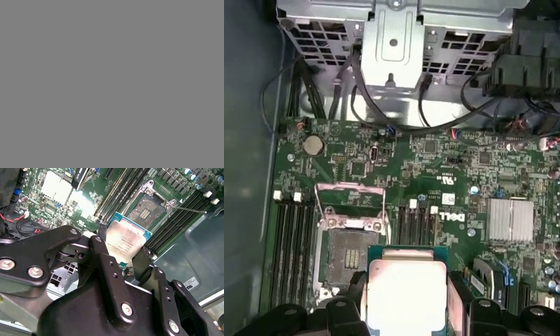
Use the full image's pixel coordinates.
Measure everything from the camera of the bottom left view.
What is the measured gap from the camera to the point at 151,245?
30.2cm

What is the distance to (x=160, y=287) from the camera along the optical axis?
0.311 ft

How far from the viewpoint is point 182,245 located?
27.3cm

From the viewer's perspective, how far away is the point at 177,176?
22.7 cm

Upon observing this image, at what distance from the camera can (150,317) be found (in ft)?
0.247

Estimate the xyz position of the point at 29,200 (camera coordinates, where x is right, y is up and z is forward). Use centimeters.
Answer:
(-15.6, 9.5, 26.1)

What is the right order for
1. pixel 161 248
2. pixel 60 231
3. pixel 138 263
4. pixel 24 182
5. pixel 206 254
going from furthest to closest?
1. pixel 161 248
2. pixel 24 182
3. pixel 206 254
4. pixel 138 263
5. pixel 60 231

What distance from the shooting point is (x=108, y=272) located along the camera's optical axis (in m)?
0.079

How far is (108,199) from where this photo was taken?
251 millimetres

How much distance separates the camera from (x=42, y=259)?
7.1 cm

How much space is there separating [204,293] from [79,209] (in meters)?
0.246

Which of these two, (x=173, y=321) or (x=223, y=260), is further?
(x=223, y=260)

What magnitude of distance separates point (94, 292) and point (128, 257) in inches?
3.75

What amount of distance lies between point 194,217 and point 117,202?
151mm

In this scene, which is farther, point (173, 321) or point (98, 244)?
point (98, 244)

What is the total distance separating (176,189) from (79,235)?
20.9 centimetres

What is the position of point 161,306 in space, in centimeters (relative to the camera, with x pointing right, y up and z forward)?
(2.8, -3.2, 7.8)
